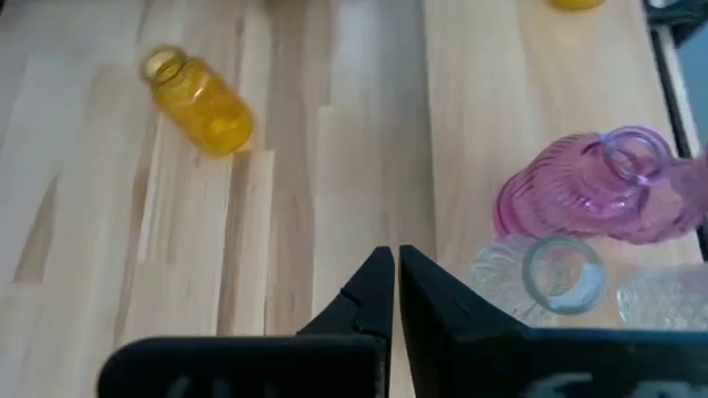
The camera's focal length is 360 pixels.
Before I do anything, I need to know how wide the yellow vase seen at (193, 94) is.

5.4 centimeters.

What is the true length of the yellow vase seen at (193, 94), not its size in pixels?

11.3 centimeters.

What depth would a depth sensor at the camera report for the slim pink vase seen at (576, 195)?

20.5 centimeters.

The slim pink vase seen at (576, 195) and the yellow vase seen at (193, 94): distance?

28.4 centimeters.

What's the camera depth reading for the yellow vase seen at (193, 94)?

28.7 centimeters.

